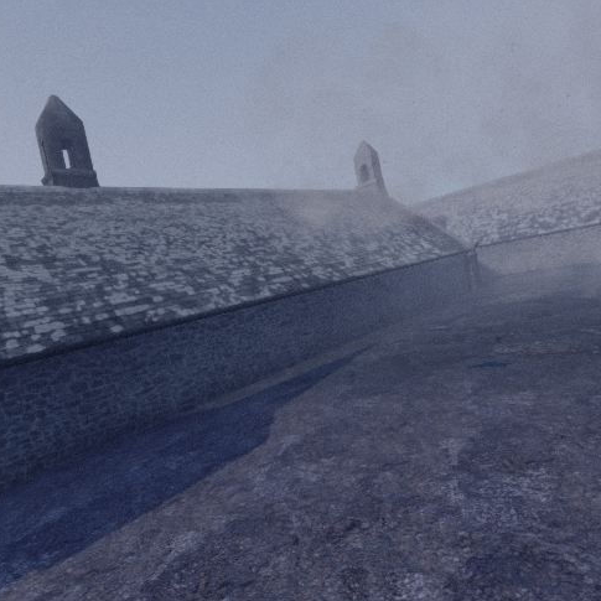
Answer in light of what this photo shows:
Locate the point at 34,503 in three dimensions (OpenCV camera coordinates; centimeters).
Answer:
(-542, 412, 787)

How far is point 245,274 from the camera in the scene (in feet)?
51.5

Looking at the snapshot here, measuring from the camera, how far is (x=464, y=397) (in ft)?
30.4

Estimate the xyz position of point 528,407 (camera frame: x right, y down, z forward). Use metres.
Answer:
(4.52, 2.12, 8.14)

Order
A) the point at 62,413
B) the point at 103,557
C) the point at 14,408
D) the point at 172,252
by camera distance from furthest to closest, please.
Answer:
the point at 172,252
the point at 62,413
the point at 14,408
the point at 103,557

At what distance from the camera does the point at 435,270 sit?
25235mm

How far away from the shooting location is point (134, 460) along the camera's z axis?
361 inches

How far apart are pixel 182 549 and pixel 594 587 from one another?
4.82 metres

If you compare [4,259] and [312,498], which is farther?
[4,259]

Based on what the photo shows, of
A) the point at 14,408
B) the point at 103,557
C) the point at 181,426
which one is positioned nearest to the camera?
the point at 103,557

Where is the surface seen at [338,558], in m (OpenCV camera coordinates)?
(0.45, 3.14, 4.90)

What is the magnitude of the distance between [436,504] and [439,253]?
22.3 m

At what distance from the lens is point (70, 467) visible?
944 cm

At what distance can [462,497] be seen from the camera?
5.65 meters

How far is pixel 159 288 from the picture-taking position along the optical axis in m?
13.1

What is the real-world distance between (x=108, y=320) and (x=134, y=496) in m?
5.39

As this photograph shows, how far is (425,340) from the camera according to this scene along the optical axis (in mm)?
15860

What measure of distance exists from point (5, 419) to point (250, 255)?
34.4 ft

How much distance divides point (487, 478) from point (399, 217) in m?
25.3

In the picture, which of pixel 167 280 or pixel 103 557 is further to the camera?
pixel 167 280

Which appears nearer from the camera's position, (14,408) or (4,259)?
(14,408)

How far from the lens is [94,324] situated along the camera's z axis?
1082cm

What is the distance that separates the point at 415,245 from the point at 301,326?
41.4 feet
